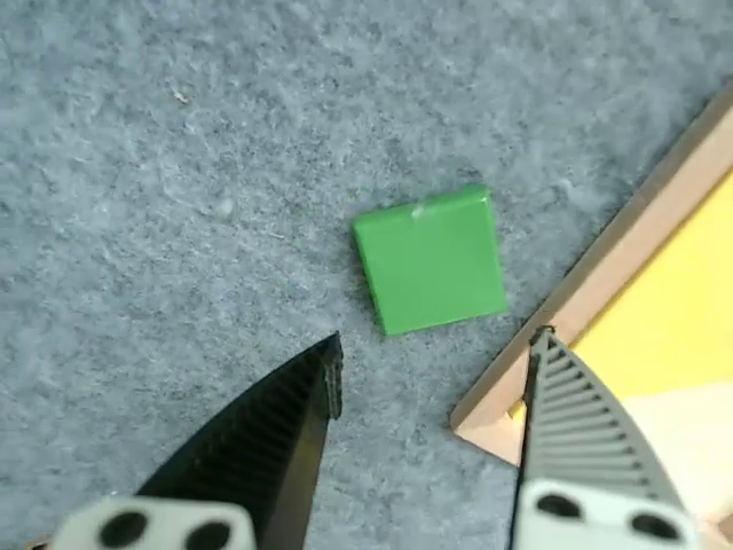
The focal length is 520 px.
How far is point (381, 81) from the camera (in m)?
0.129
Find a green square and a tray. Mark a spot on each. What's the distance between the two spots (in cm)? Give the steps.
Green square: pixel (433, 262), depth ≈ 14.0 cm
Tray: pixel (596, 287), depth ≈ 14.3 cm
Gap in the image plane ≈ 4.5 cm
Depth gap = 14.3 - 14.0 = 0.3 cm
Straight-line distance = √(gap in the image plane² + depth gap²) = √(4.5² + 0.3²) = 4.5 cm
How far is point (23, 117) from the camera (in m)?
0.135
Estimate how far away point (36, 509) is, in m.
0.196
